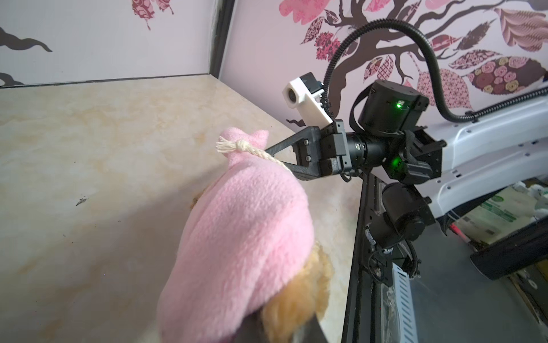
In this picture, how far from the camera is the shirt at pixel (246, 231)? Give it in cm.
Roughly 7.5 centimetres.
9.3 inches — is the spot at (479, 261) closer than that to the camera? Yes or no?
No.
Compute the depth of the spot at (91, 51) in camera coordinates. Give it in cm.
Approximately 46.7 centimetres.
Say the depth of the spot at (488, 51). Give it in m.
Somewhere near 0.480 metres.
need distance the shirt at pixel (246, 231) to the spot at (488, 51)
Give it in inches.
~29.0 inches
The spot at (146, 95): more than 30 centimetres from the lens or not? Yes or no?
Yes.
